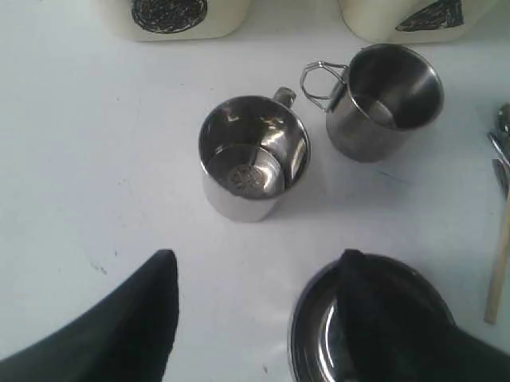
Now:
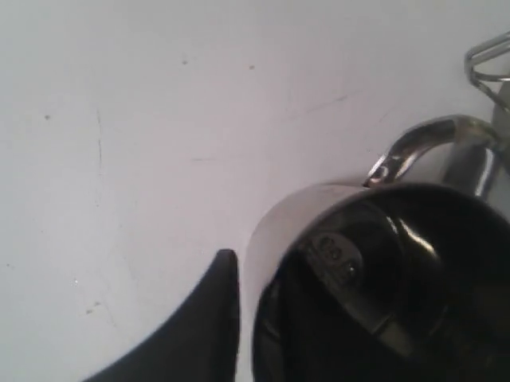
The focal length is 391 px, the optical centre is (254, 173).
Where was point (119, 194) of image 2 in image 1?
[143, 138]
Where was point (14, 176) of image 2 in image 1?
[99, 125]
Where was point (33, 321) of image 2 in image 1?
[94, 187]
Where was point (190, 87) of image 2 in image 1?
[182, 99]
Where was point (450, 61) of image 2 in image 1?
[302, 101]
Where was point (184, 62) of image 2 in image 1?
[181, 89]
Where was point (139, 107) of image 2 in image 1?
[158, 104]
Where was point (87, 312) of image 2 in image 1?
[119, 186]
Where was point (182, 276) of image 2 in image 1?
[167, 176]
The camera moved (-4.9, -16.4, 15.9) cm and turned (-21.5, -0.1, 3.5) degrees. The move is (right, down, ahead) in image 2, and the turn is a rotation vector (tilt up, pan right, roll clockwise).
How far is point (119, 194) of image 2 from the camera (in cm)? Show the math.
Same point in image 1: (143, 138)
Lens distortion: small
With the camera's turn undone = (143, 138) rotated by (21.5, 0.1, -3.5) degrees = (125, -15)
Shift in y = -15 − 194 = -209 px
Pixels from centre = -15 − 173 = -188 px
Depth = (focal length × move down − pixels from centre × move ahead) / shift = (391 × (-16.4) − (-188) × 15.9) / (-209) = (-6412.4 − (-2989.2)) / (-209) = -3423.2 / (-209) = 16.4 cm
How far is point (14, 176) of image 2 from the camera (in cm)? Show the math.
Same point in image 1: (99, 125)
Lens distortion: small
With the camera's turn undone = (99, 125) rotated by (21.5, 0.1, -3.5) degrees = (73, -28)
Shift in y = -28 − 176 = -204 px
Pixels from centre = -28 − 173 = -201 px
Depth = (focal length × move down − pixels from centre × move ahead) / shift = (391 × (-16.4) − (-201) × 15.9) / (-204) = (-6412.4 − (-3195.9)) / (-204) = -3216.5 / (-204) = 15.8 cm
